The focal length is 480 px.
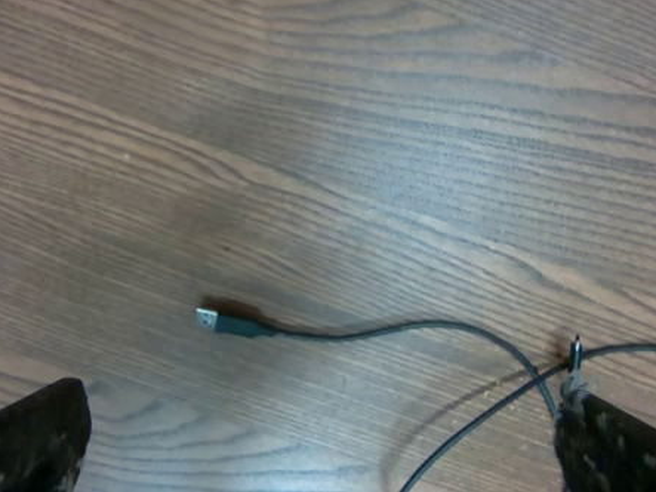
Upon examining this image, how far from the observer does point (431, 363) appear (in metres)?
0.309

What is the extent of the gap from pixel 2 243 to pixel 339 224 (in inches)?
8.16

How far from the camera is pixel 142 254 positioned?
0.297 meters

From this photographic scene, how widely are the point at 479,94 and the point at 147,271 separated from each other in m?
0.232

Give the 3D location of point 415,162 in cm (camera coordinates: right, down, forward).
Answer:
(5.4, -5.2, 29.7)

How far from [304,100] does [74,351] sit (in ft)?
0.694

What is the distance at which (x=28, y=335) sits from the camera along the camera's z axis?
299 millimetres

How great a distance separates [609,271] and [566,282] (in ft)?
0.095

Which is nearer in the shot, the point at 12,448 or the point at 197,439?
the point at 12,448

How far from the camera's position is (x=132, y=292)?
299mm

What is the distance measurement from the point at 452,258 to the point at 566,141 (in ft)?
0.336

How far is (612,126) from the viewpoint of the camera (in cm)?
29.9

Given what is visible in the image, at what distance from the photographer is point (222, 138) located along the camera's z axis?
0.292m

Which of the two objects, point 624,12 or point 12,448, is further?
point 624,12

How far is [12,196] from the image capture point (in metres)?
0.291

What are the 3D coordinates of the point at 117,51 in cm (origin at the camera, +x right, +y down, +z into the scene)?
(-12.6, -11.6, 28.5)

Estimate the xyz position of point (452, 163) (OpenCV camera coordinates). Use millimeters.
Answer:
(77, -51, 298)

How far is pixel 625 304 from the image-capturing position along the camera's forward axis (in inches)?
12.19

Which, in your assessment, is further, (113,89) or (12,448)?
(113,89)

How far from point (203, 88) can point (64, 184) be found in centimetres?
10.3

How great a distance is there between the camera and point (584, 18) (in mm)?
292
